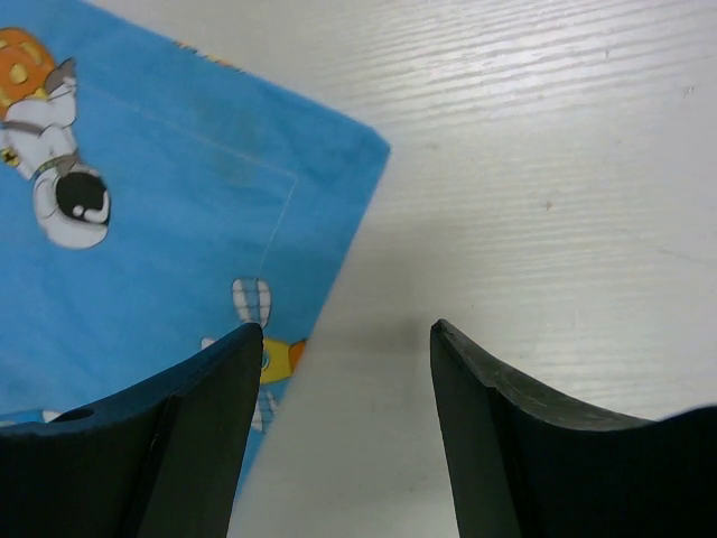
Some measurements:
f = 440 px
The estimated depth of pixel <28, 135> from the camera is 17.2 cm.
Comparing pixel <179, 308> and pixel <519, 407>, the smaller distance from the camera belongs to pixel <519, 407>.
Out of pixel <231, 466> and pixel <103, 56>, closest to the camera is pixel <231, 466>.
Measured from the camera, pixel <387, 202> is 16.3 cm away.
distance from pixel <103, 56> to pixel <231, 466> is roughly 15.3 cm
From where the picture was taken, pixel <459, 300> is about 16.7 cm away.
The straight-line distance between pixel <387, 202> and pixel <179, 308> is 9.5 cm.
